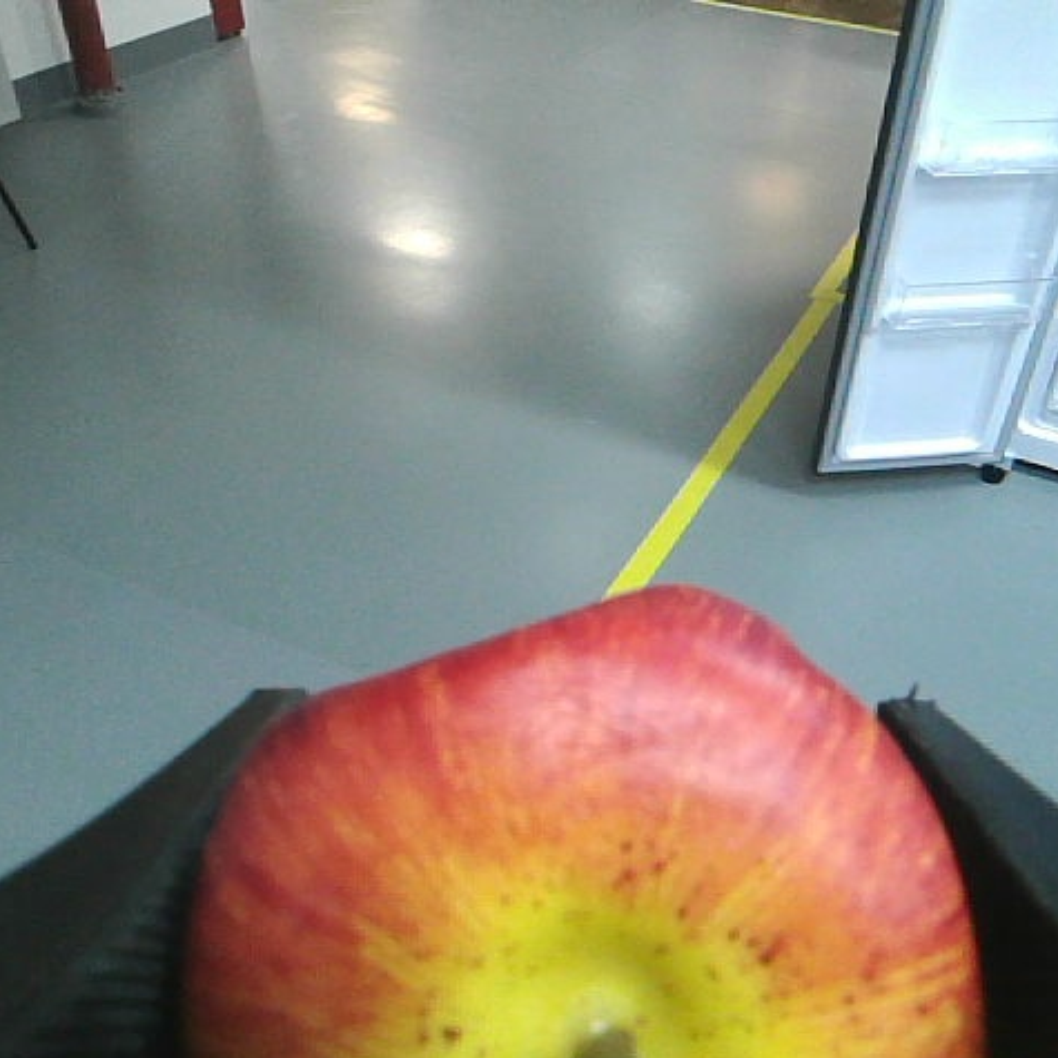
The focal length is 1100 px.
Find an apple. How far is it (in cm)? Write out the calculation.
Position in the image: (609, 834)
Edges: (212, 828), (943, 828)
Size in the image = 943 - 212 = 731 px
Real size ≈ 5.9 cm
Depth = focal length · real size / size in the image = 1100 · 5.9 / 731 = 8.9 cm
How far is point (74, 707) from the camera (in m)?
1.64
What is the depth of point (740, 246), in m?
2.93
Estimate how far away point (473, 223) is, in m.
2.98
